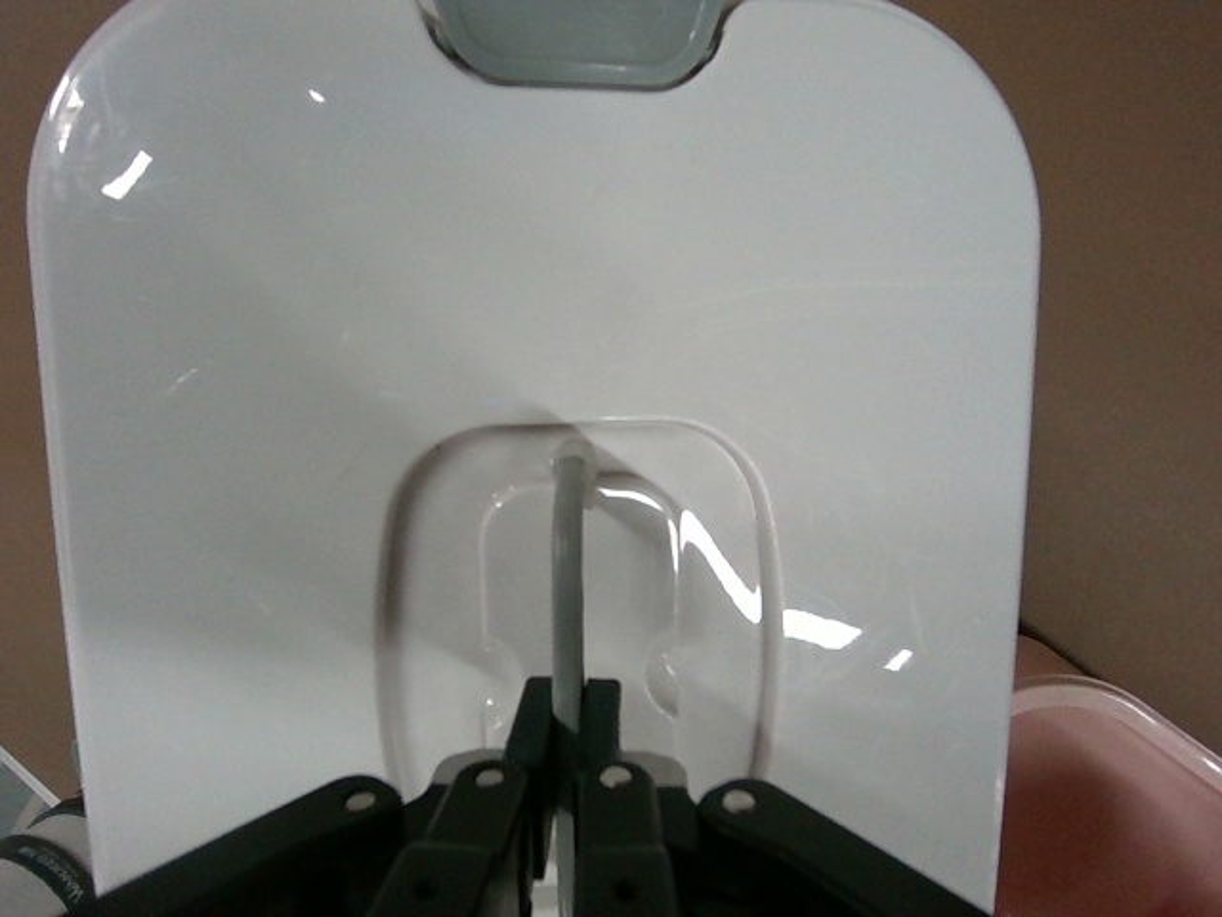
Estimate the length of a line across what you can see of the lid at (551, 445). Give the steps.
True span ≈ 22.7 cm
Endpoints: (45, 435), (1028, 456)
Span in the image = √((1028 − 45)² + (456 − 435)²) = 983 px
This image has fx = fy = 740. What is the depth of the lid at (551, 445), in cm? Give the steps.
Depth = focal length × true span / span in the image = 740 × 22.7 / 983 = 17.1 cm
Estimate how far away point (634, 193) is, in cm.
16.5
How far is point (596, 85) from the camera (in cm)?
15.9
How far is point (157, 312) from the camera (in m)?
0.162
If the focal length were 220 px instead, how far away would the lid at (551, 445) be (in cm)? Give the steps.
Depth = focal length × true span / span in the image = 220 × 22.7 / 983 = 5.1 cm
